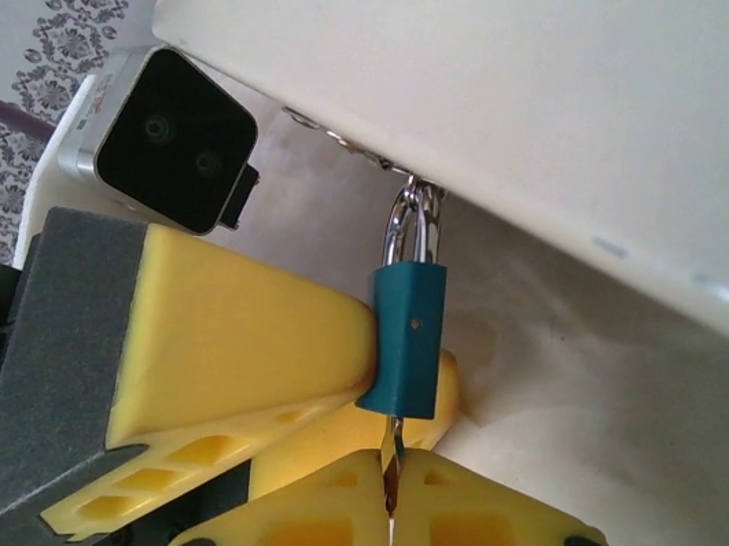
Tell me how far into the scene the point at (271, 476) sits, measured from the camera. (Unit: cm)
about 12.8 centimeters

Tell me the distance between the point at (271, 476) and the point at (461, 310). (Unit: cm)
about 6.5 centimeters

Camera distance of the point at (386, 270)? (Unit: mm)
about 88 millimeters

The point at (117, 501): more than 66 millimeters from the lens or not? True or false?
true

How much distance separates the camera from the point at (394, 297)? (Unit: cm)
about 8.5 centimeters

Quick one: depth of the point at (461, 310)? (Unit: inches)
about 5.8 inches

